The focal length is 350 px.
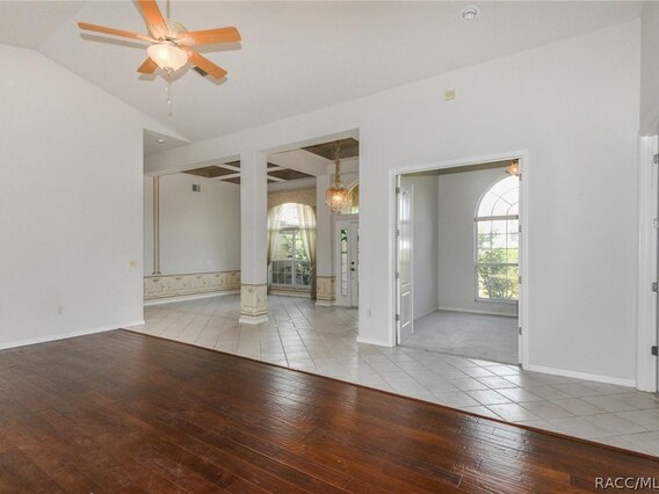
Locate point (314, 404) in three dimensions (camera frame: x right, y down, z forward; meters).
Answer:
(-0.13, 1.33, 2.96)

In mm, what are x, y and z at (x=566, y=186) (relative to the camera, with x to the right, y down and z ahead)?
(2392, -616, 3659)

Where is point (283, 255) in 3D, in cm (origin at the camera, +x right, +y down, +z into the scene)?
(-137, 26, 1027)

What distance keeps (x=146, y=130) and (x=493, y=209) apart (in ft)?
22.1

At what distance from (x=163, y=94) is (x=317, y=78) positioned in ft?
8.42

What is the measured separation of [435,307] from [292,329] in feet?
11.2

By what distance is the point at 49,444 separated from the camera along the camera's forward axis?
7.55 feet

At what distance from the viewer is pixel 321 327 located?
5.88 meters

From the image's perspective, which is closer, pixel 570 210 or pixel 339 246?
pixel 570 210

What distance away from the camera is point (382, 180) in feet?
15.5

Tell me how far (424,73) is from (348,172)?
3859 mm

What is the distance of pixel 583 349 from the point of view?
3604 mm

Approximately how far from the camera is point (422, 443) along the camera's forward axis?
238 centimetres

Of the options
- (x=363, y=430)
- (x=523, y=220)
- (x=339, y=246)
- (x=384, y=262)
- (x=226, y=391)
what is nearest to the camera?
(x=363, y=430)

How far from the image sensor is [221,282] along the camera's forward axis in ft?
32.3

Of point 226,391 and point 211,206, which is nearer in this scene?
point 226,391

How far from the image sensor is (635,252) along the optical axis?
338 cm

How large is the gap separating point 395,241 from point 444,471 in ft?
9.62

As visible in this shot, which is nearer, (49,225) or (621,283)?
(621,283)

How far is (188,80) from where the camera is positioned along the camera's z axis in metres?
4.93

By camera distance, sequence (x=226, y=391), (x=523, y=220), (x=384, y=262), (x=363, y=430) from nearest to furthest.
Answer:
(x=363, y=430) → (x=226, y=391) → (x=523, y=220) → (x=384, y=262)

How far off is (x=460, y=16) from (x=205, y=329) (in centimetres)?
530

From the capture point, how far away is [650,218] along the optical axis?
329 centimetres
